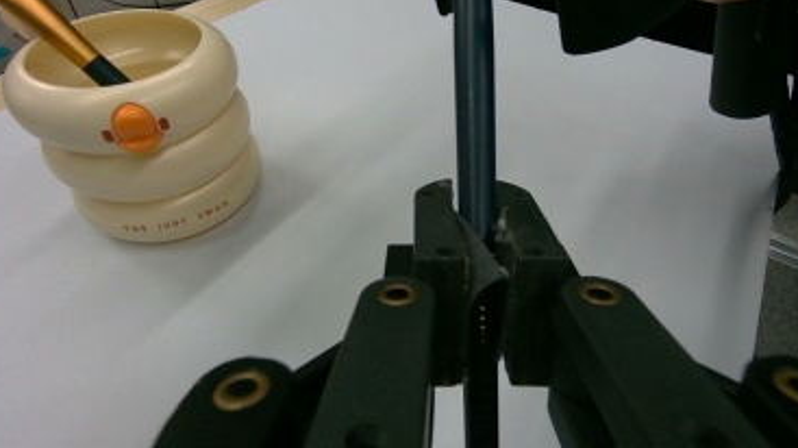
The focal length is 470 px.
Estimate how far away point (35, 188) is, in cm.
29.4
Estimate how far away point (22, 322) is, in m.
0.228
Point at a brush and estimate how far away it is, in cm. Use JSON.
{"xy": [29, 14], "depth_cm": 22.3}
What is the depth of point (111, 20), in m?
0.255
